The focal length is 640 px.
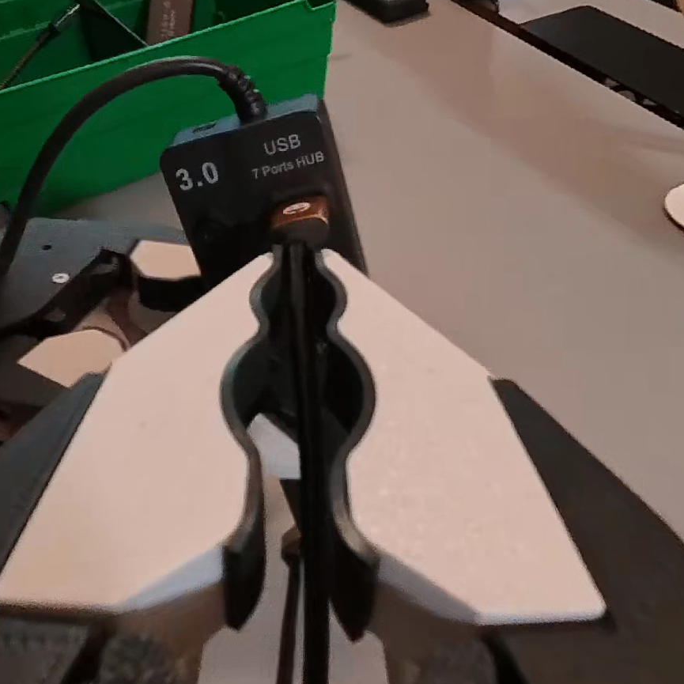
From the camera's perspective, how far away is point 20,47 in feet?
1.726

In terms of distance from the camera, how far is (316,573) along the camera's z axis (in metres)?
0.142

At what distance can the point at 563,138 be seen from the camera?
1.689 ft

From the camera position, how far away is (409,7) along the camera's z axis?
0.645 m

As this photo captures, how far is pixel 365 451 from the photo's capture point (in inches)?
3.29

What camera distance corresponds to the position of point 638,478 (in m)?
0.326

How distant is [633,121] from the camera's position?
534mm

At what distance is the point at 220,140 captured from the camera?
155mm
